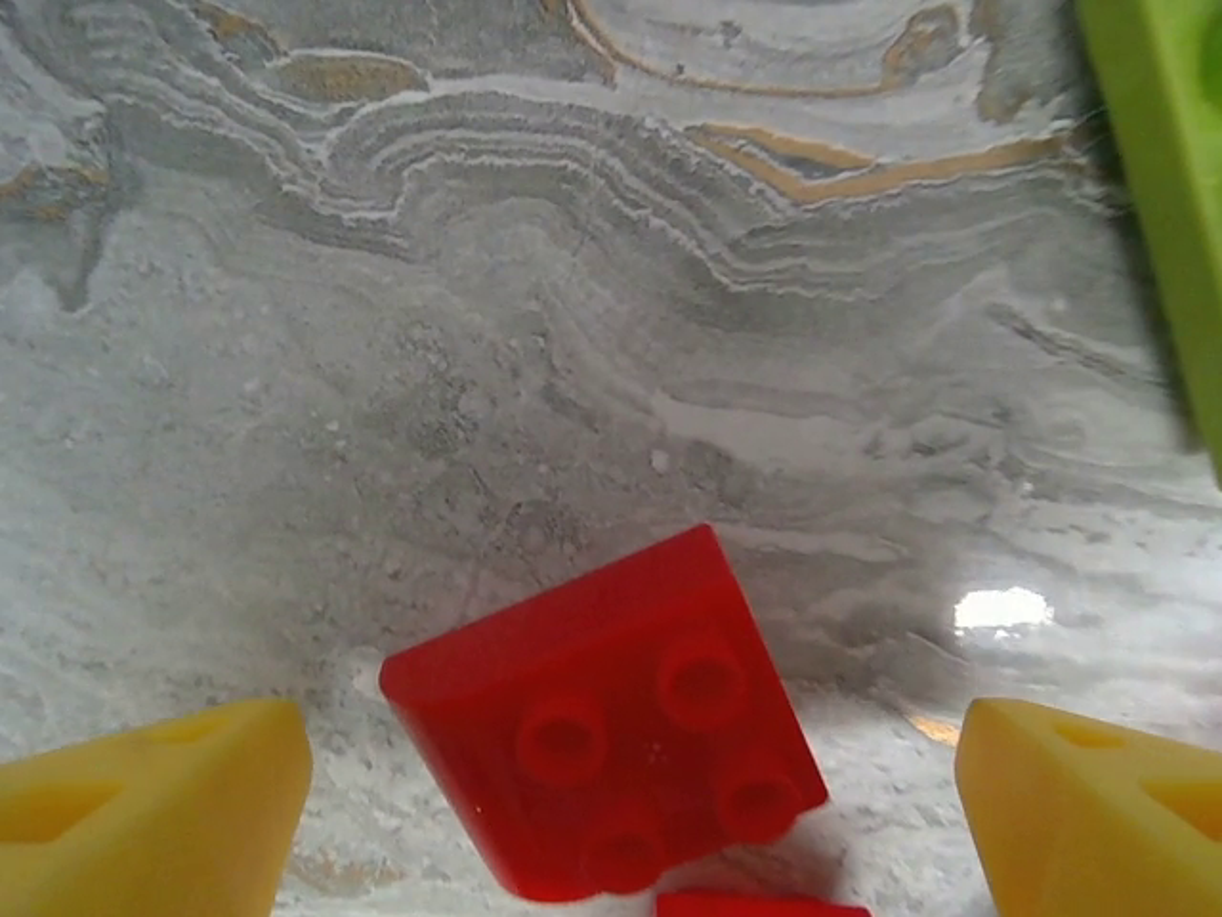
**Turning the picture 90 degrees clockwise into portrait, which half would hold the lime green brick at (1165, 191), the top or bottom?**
bottom

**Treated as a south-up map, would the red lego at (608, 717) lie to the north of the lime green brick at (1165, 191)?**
yes

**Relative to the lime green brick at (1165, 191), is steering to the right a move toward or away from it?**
toward

